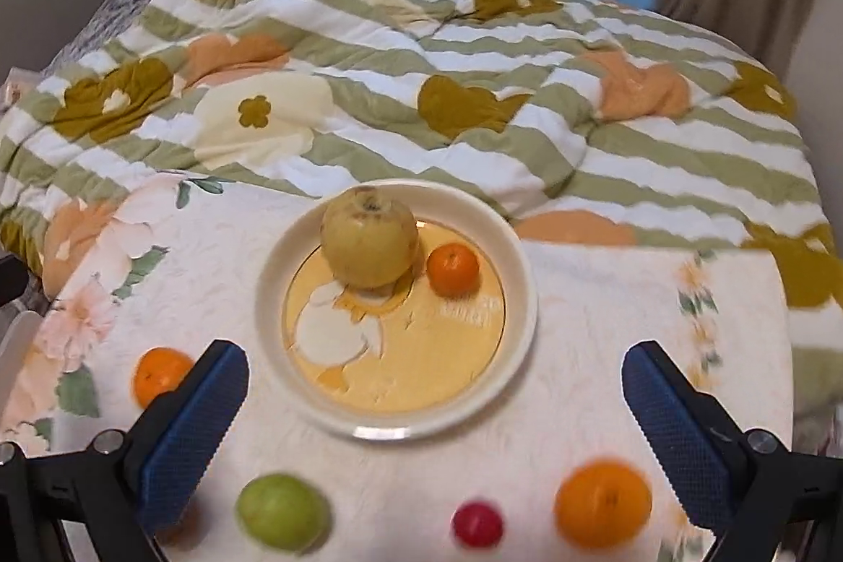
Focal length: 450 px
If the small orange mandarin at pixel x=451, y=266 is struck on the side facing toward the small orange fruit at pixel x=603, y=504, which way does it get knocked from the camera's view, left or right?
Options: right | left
left
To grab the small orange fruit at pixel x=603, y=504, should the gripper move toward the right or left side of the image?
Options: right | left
right
